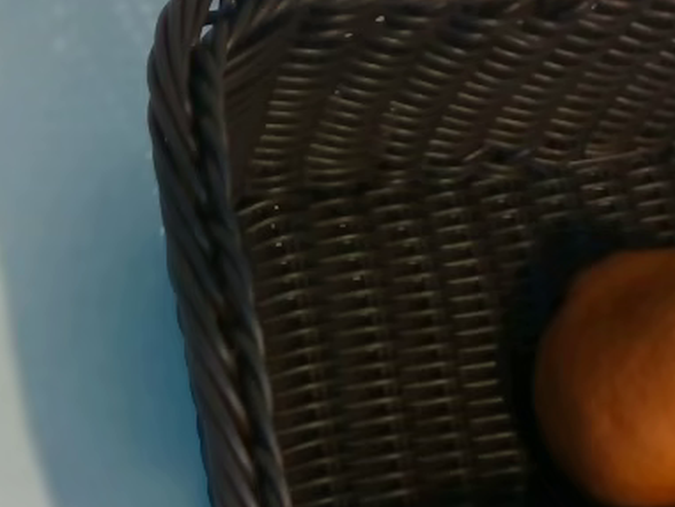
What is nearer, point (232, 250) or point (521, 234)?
point (232, 250)

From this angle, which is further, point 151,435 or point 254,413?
point 151,435

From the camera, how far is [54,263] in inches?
8.11

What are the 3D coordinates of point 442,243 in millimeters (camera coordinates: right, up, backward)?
(27, 2, -242)

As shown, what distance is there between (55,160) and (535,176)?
13.0 centimetres

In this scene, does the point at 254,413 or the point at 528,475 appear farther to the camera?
the point at 528,475

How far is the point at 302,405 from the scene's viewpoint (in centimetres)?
22.0

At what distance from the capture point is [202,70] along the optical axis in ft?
0.499

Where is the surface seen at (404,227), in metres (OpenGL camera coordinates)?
(0.017, 0.006, -0.234)

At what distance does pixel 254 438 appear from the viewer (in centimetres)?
15.0

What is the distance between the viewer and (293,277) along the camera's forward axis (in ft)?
0.728

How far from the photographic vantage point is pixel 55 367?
0.204 metres

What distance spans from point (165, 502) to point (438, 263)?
92 mm

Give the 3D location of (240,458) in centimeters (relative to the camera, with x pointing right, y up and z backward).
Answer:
(-1.6, -3.4, -14.9)

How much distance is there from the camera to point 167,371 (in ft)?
0.708

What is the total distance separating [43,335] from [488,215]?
12.1 cm

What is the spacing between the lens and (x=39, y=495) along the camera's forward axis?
19.9 centimetres

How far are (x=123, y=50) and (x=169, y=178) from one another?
0.081 m

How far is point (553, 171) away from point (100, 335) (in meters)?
0.134

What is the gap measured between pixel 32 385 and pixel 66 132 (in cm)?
5.9

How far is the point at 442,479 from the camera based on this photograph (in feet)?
0.771
